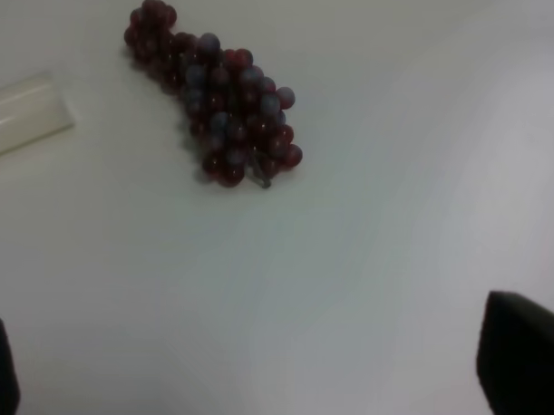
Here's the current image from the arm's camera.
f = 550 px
(1) Roughly how far is the point at [228, 295] from the point at [430, 226] in the actual scene (millimetres)?
Solution: 161 mm.
(2) How much farther away does the point at [353, 129] sit than the point at [444, 389] (millimetres)?
Solution: 126 mm.
(3) Which is nearest the camera out of the point at [462, 340] and the point at [227, 106]?
Solution: The point at [462, 340].
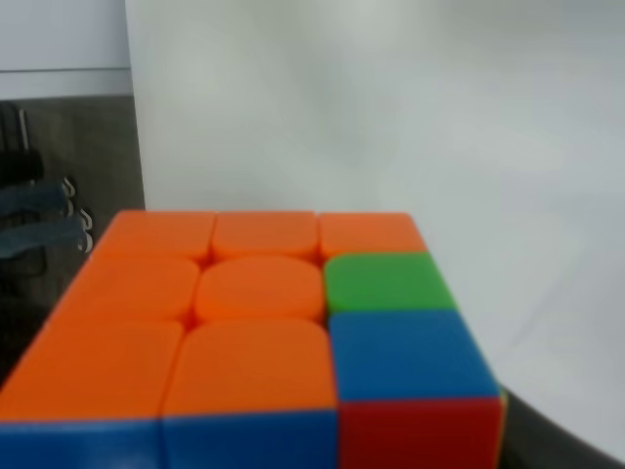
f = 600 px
(4) Roughly how far is the point at [555, 255] from the point at [509, 327] in the actual scene (millimetres)?
Solution: 58 mm.
(5) How much farther away does the point at [314, 143] sit than the point at [558, 144] (millimetres)?
Solution: 164 mm.
(6) Which is nearest the camera out of the point at [574, 219] and the point at [51, 119]?
Solution: The point at [574, 219].
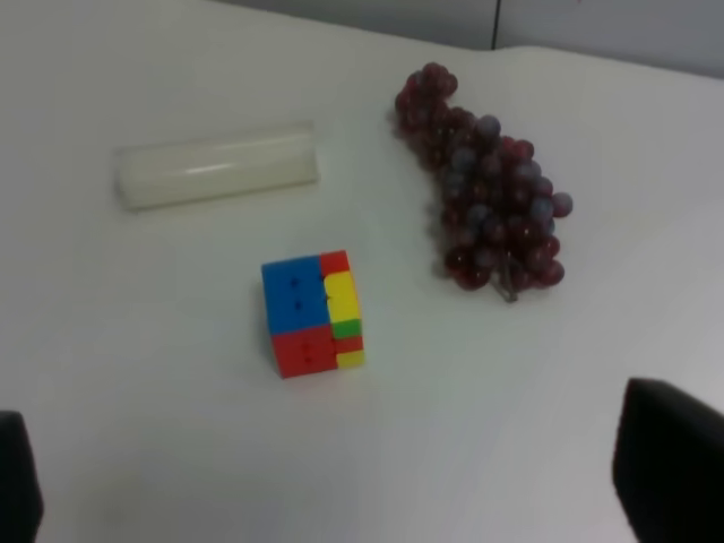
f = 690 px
(7) Roughly how far is the point at [294, 183] from the point at [59, 465] in the actual scene (millimetres)?
Solution: 261 mm.
(8) How much farther away does the point at [294, 183] sit than the point at [59, 465] (millimetres)?
Solution: 129 mm.
(9) Which is nearest the camera out of the point at [375, 451] and the point at [222, 146]?
Solution: The point at [375, 451].
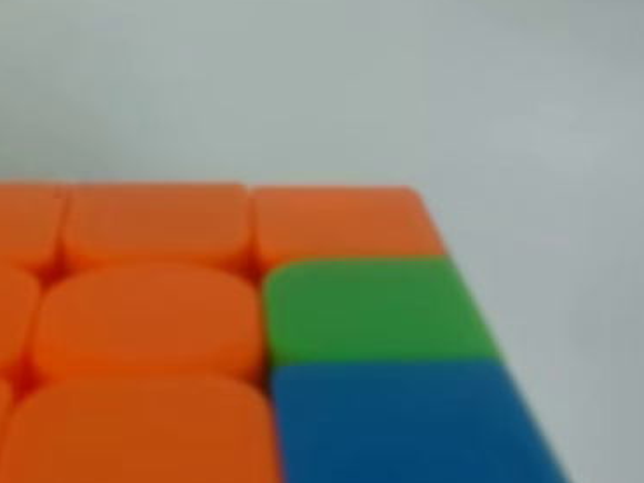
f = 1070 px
(10) Roughly how far is the point at [475, 182] from the point at [590, 323] in the actual scene (millimetres)?
Solution: 61 mm.
(11) Which is nearest the camera out of the point at [590, 407] and the point at [98, 74]?
Solution: The point at [590, 407].
